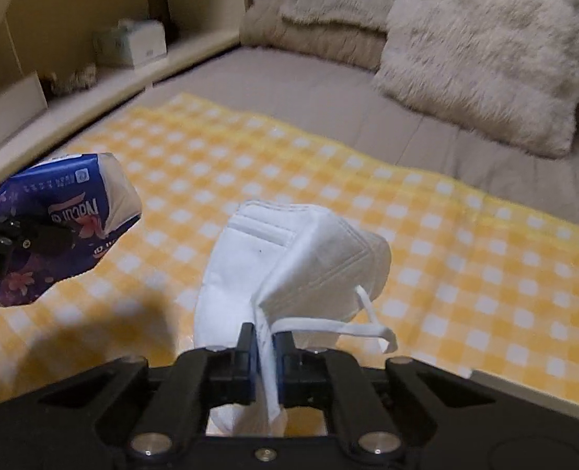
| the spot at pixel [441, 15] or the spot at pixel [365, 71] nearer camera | the spot at pixel [441, 15] |
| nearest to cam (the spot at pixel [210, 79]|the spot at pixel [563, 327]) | the spot at pixel [563, 327] |
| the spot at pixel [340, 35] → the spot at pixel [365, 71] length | 8.7cm |
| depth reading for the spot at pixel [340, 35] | 69.5cm |
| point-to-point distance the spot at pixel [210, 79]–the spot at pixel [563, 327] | 66.8cm |
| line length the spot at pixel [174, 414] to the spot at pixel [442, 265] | 32.9cm |
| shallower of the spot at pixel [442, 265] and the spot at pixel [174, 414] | the spot at pixel [174, 414] |
